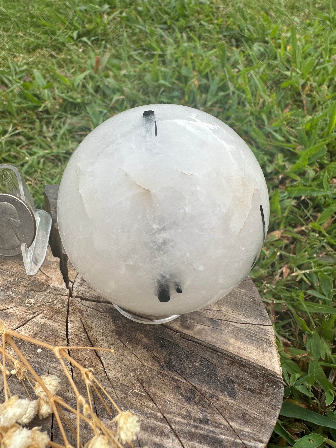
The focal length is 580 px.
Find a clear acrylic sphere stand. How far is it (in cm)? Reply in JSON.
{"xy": [145, 316], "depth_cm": 24.0}
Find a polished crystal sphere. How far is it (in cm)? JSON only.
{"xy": [163, 209], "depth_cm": 18.5}
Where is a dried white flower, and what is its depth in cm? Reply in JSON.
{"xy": [42, 394], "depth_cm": 20.2}
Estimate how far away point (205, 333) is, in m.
0.236
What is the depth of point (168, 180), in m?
0.185
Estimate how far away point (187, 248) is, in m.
0.187
